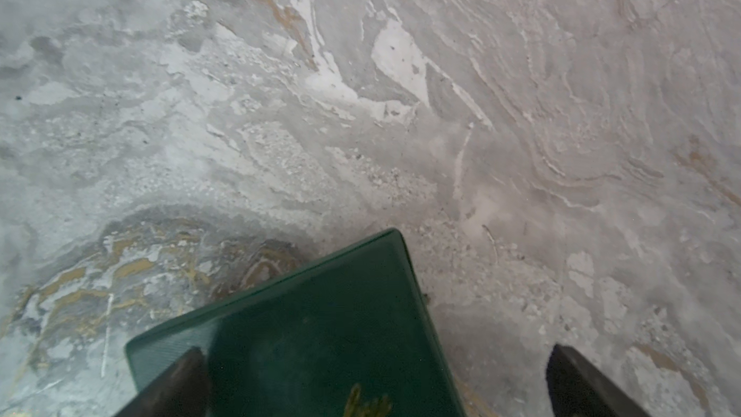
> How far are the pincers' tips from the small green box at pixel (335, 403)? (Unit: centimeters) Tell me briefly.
Distance is 2.1 cm.
